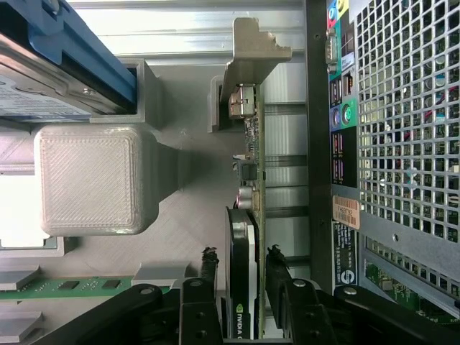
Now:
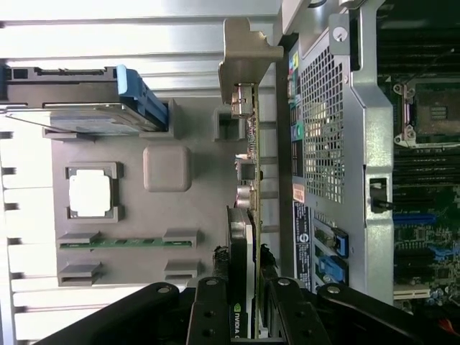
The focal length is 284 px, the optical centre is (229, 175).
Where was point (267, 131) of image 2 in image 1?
[291, 118]
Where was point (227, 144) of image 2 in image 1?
[231, 136]
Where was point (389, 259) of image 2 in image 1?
out of view
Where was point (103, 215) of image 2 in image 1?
[40, 244]
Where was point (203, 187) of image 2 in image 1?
[196, 199]
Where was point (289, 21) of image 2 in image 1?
out of view
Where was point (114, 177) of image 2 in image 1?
hidden
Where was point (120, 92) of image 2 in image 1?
out of view
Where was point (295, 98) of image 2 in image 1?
[341, 62]
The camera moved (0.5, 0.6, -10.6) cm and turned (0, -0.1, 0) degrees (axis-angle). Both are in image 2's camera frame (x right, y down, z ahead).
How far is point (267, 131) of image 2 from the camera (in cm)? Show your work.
In image 1: (291, 118)
Lens distortion: small
Corrected for the turn = (291, 118) rotated by (0, 0.1, 0) degrees = (292, 118)
Parallax in x = 292 - 267 = 25 px
Pixels from centre = 292 - 229 = 63 px
Depth = (focal length * move right - pixels from centre * move ahead) / parallax = (284 * 0.5 - 63 * (-10.6)) / 25 = (142 - (-667.8)) / 25 = 809.8 / 25 = 32.4 cm
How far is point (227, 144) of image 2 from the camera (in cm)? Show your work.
In image 1: (231, 136)
Lens distortion: small
Corrected for the turn = (231, 136) rotated by (0, 0.1, 0) degrees = (231, 136)
Parallax in y = 136 - 144 = -8 px, too small to triangulate
Depth by eye ~ 31.7 cm
